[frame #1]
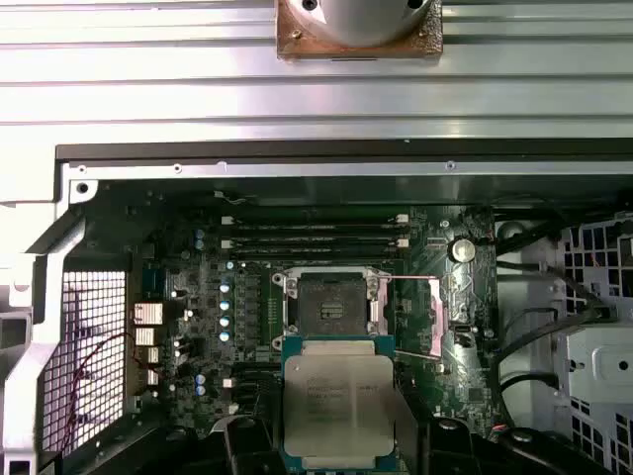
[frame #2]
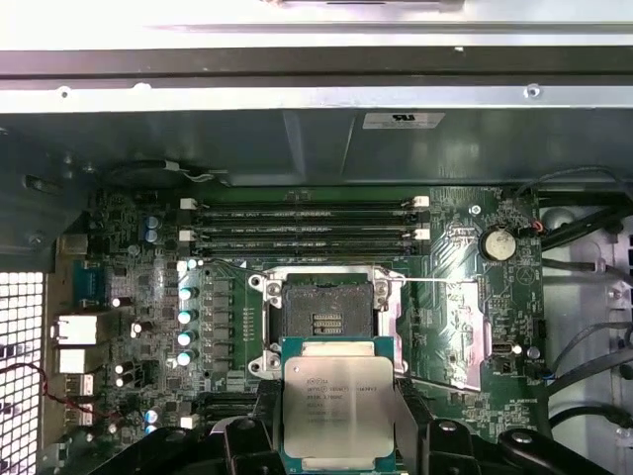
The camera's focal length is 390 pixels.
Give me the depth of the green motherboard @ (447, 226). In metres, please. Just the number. 0.261
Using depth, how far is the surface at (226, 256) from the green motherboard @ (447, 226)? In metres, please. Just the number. 0.148
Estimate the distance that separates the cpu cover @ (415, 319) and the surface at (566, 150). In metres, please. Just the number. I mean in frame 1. 0.187
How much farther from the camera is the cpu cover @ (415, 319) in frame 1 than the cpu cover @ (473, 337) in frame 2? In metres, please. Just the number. 0.127
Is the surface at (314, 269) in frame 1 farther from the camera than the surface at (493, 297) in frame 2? Yes.
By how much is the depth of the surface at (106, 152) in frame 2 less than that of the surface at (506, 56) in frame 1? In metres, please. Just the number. 0.181
